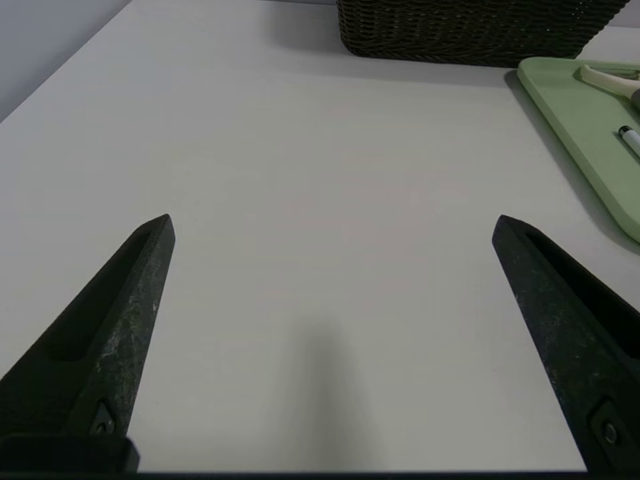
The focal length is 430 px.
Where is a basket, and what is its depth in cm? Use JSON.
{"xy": [475, 32], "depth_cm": 40.6}
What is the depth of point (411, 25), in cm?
40.5
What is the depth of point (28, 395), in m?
0.067
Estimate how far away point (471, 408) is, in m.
0.186
